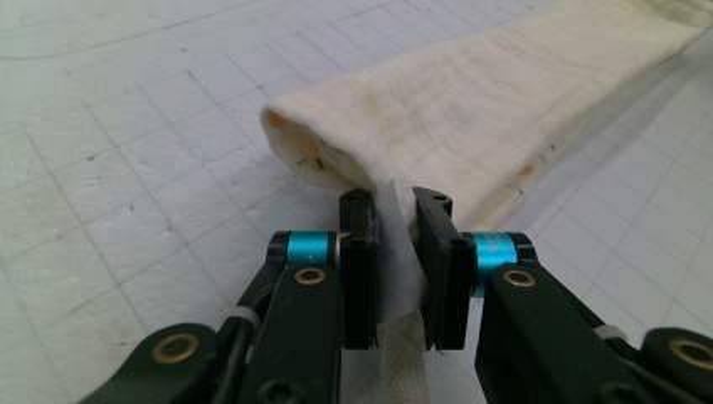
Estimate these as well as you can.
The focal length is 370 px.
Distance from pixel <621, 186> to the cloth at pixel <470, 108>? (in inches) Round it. Roughly 3 in in a straight line.
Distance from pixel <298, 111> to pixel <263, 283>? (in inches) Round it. Roughly 2 in in a straight line.
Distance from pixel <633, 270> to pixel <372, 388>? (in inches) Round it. Roughly 4 in in a straight line.
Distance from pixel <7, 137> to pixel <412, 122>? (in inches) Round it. Roughly 6 in in a straight line.
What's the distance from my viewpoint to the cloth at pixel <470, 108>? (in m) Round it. About 0.16 m.
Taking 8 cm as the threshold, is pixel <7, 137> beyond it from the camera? yes
